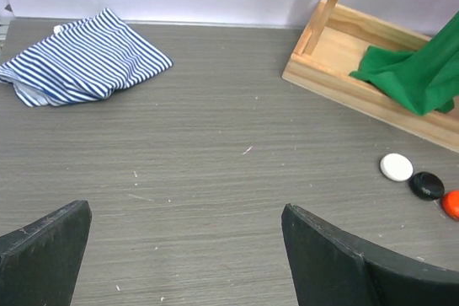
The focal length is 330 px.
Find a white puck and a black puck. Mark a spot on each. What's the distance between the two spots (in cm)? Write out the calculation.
White puck: pixel (396, 166), depth ≈ 53.5 cm
Black puck: pixel (424, 183), depth ≈ 52.0 cm
Difference across the image ≈ 4.4 cm
Depth difference = 53.5 - 52.0 = 1.5 cm
Straight-line distance = √(difference across the image² + depth difference²) = √(4.4² + 1.5²) = 4.6 cm
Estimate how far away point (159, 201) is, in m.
0.478
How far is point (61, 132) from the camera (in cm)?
52.2
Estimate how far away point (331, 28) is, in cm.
73.9
